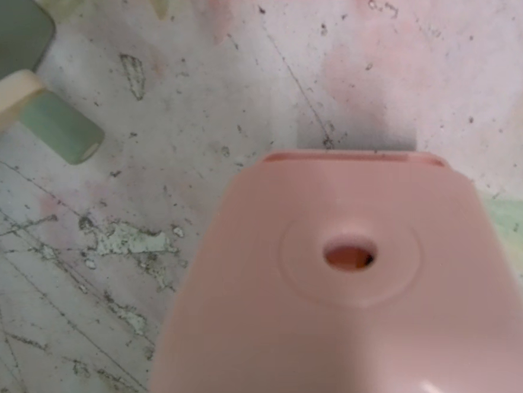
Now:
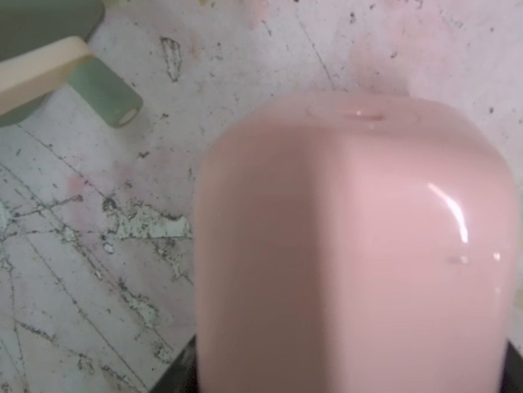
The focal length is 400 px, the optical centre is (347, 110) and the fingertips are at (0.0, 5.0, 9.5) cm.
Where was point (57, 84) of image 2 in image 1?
[8, 123]
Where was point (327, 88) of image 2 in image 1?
[301, 103]
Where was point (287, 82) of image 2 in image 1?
[258, 98]
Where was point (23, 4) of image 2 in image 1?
out of view
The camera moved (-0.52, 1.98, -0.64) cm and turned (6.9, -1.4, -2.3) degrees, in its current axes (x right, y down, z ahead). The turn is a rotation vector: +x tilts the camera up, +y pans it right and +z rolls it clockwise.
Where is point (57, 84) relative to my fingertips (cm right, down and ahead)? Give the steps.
Match in image 1: (8, 123)
Lens distortion: small
Corrected for the turn = (8, 123) rotated by (-6.9, 1.4, 2.3) degrees = (20, 158)
Shift in y = 158 − 84 = 74 px
Pixels from centre = 158 − 110 = 48 px
Depth = (focal length × move down − pixels from centre × move ahead) ÷ shift = (400 × 1.98 − 48 × (-0.64)) ÷ 74 = (792 − (-30.72)) ÷ 74 = 822.72 ÷ 74 = 11.1 cm
Right of the camera = (x − centre x) × depth ÷ focal length = (57 − 347) × 11.1 ÷ 400 = -8.0 cm
Down from the camera = (y − centre y) × depth ÷ focal length = (84 − 110) × 11.1 ÷ 400 = -0.7 cm
From the fingertips = (right, down, depth) − fingertips = (-8.0, -0.7, 11.1) − (0.0, 5.0, 9.5) = (-8.0, -5.7, 1.6) cm
Is that point where the fingertips would close? no
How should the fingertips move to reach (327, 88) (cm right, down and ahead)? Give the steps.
Match in image 1: (301, 103)
Lens distortion: small
Corrected for the turn = (301, 103) rotated by (-6.9, 1.4, 2.3) degrees = (310, 150)
Shift in y = 150 − 88 = 62 px
Pixels from centre = 150 − 110 = 40 px
Depth = (focal length × move down − pixels from centre × move ahead) ÷ shift = (400 × 1.98 − 40 × (-0.64)) ÷ 62 = (792 − (-25.6)) ÷ 62 = 817.6 ÷ 62 = 13.2 cm
Right of the camera = (x − centre x) × depth ÷ focal length = (327 − 347) × 13.2 ÷ 400 = -0.7 cm
Down from the camera = (y − centre y) × depth ÷ focal length = (88 − 110) × 13.2 ÷ 400 = -0.7 cm
From the fingertips = (right, down, depth) − fingertips = (-0.7, -0.7, 13.2) − (0.0, 5.0, 9.5) = (-0.7, -5.7, 3.7) cm
Is that point where the fingertips would close? no
